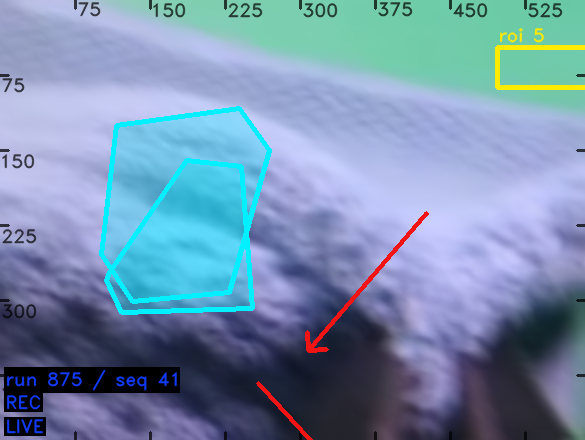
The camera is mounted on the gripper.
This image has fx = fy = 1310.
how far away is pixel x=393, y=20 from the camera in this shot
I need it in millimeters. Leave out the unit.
503
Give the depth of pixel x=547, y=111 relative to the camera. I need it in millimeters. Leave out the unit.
444
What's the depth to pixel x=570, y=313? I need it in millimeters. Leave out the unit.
449
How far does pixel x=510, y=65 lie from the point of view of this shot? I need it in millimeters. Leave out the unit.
490
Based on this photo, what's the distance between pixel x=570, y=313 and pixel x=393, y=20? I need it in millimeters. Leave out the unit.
134
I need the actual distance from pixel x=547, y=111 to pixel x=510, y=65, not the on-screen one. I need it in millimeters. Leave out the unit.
51
